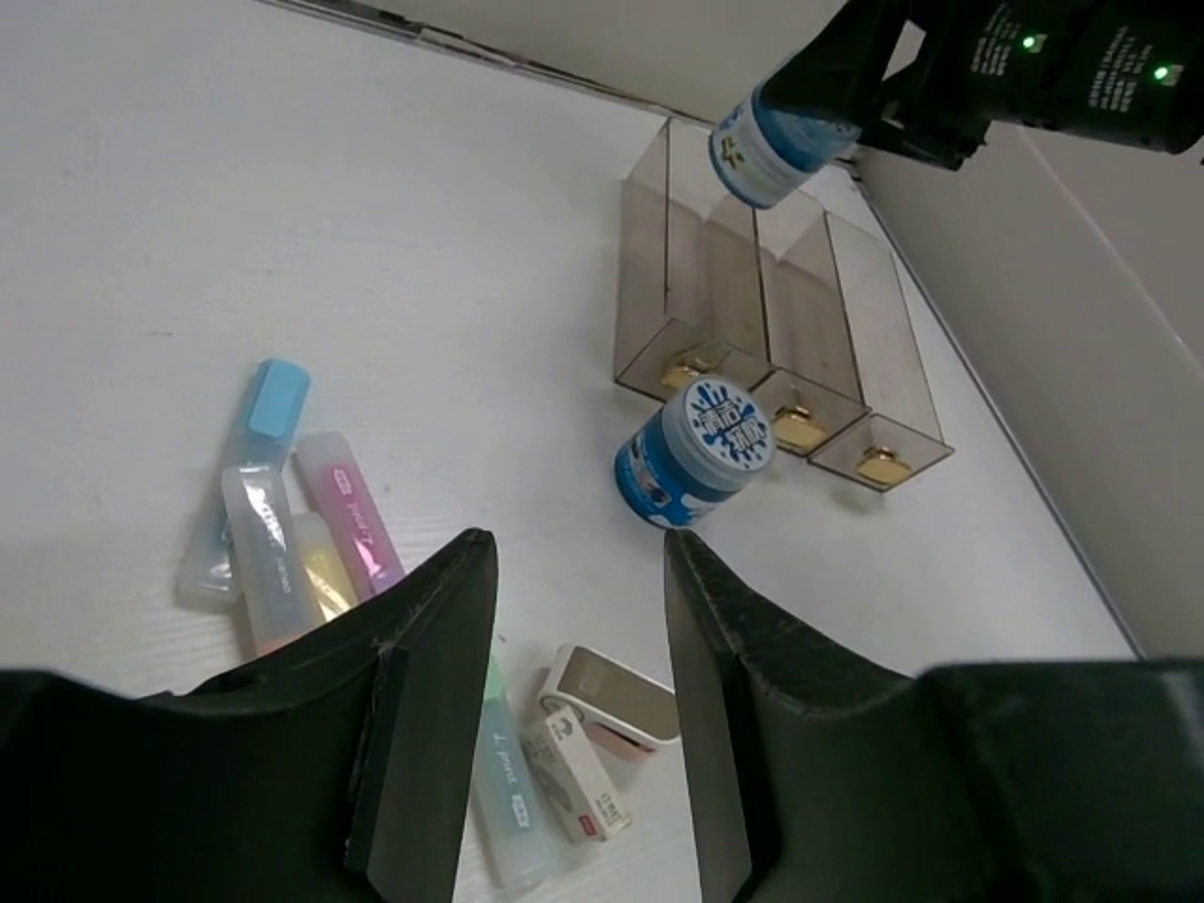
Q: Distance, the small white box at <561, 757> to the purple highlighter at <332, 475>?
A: ~15.8 centimeters
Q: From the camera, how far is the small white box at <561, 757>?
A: ~30.3 centimeters
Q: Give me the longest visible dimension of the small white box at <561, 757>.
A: ~5.4 centimeters
